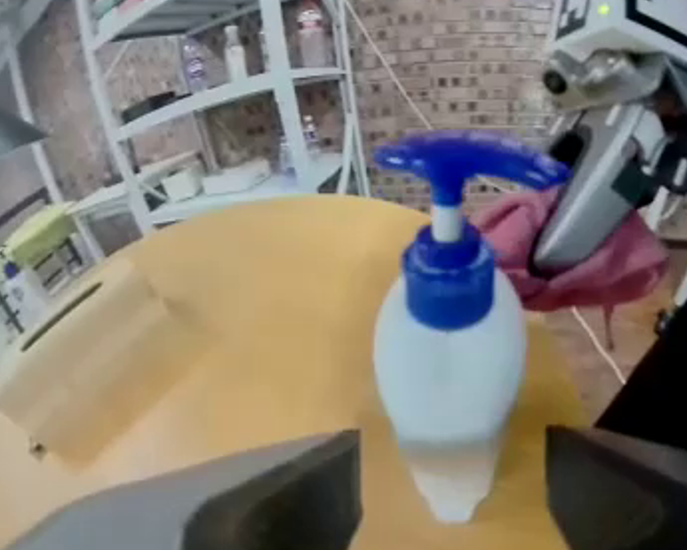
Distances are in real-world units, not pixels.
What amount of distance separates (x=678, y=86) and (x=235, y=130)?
190.0 centimetres

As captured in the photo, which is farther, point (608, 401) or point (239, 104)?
point (239, 104)

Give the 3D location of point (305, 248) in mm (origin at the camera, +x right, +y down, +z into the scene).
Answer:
(-57, -40, 463)

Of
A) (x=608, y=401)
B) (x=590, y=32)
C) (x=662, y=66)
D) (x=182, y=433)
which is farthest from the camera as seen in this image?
(x=608, y=401)

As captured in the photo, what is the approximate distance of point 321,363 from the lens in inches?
10.92

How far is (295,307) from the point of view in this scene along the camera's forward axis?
1.157 feet

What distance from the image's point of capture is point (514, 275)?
0.133 metres

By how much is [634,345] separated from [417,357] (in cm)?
122.6

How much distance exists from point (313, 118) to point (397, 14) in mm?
613

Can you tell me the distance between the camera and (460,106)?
118.0 centimetres

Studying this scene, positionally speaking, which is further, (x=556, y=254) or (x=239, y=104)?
(x=239, y=104)

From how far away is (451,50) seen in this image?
3.456 feet

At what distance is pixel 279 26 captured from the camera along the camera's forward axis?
0.753 meters

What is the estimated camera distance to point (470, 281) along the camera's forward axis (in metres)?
0.082

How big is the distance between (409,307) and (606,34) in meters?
0.160

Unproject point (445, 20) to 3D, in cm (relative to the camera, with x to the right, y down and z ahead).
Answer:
(33.9, -106.6, 98.8)

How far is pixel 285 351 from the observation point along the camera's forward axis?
30.2cm
